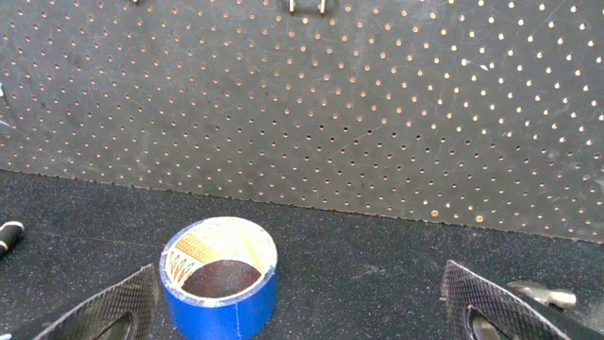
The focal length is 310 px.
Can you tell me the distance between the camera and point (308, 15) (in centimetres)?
29.0

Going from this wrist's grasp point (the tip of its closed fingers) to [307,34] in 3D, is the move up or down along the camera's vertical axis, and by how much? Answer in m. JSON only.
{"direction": "up", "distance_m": 0.164}

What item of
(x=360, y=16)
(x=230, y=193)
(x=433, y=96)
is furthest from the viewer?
(x=230, y=193)

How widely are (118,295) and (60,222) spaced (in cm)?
33.4

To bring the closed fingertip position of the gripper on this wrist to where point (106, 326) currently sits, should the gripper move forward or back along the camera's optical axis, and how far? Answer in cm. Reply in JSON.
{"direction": "back", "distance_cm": 2.8}

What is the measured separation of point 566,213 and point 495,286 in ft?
1.195

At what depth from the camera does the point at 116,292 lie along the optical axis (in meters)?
0.076

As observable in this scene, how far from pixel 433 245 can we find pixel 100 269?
1.093 ft

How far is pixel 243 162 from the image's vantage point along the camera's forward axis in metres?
0.364

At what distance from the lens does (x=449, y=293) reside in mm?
94

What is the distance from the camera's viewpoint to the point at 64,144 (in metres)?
0.383

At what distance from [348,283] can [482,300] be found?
22.0 centimetres

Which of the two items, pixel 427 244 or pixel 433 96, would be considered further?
pixel 427 244

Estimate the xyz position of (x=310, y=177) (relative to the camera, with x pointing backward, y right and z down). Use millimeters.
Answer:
(-361, 12, 5)

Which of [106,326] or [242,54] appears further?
[242,54]

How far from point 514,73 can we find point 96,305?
0.354m

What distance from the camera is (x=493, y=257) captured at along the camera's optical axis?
0.323 m

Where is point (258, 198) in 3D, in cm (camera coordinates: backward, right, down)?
(-38.3, -5.2, 3.2)

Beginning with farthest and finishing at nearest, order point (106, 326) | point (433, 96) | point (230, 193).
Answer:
point (230, 193)
point (433, 96)
point (106, 326)

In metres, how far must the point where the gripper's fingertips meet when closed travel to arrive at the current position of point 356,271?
0.216

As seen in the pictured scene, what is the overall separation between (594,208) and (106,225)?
532mm

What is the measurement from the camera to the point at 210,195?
38.8 cm

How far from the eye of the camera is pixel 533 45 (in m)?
0.278

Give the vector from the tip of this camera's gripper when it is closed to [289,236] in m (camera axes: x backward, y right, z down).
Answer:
(-0.234, -0.012, 0.038)

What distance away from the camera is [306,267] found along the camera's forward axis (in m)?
0.299

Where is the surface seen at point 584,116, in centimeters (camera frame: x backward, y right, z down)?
(-29.7, 27.6, -5.5)
